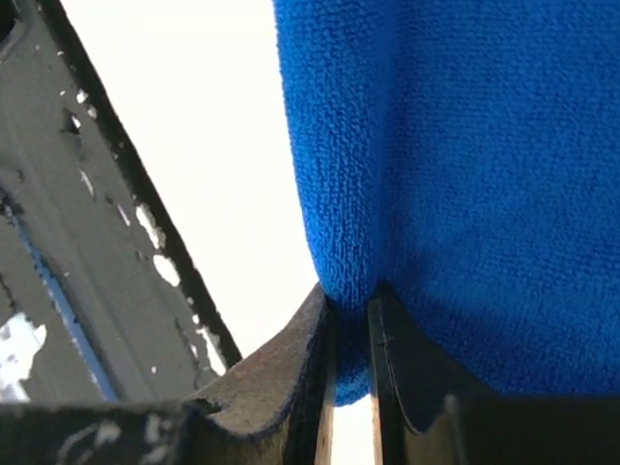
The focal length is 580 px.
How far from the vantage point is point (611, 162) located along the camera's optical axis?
0.350ft

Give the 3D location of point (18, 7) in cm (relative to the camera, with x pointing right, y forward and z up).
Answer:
(-9.9, 20.6, 7.7)

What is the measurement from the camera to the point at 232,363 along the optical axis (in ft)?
0.653

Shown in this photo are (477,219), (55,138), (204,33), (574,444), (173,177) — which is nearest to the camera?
(574,444)

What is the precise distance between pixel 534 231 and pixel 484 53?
3.8cm

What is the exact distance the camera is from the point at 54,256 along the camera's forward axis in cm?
23.2

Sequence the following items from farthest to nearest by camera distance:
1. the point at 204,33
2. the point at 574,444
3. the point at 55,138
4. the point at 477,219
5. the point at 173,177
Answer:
1. the point at 55,138
2. the point at 173,177
3. the point at 204,33
4. the point at 477,219
5. the point at 574,444

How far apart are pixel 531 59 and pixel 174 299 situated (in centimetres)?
14.2

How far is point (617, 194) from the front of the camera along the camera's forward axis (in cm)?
10.8

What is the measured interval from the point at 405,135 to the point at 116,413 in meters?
0.098

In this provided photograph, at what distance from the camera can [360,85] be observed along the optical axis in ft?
0.378

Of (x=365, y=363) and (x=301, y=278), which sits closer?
(x=365, y=363)

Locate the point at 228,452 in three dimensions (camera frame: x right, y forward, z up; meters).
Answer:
(-0.006, 0.044, -0.016)

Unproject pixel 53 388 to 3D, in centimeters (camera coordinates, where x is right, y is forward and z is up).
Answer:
(-10.4, 25.2, -6.4)

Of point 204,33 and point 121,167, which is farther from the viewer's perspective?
point 121,167

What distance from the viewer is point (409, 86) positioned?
0.392 ft

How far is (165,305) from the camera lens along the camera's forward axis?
0.681ft

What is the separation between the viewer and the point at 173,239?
0.198 metres

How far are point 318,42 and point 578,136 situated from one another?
0.054m

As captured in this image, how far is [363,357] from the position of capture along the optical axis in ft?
0.437

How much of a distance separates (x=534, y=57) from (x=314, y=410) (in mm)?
77

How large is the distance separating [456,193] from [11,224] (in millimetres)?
184

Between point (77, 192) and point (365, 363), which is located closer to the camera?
point (365, 363)
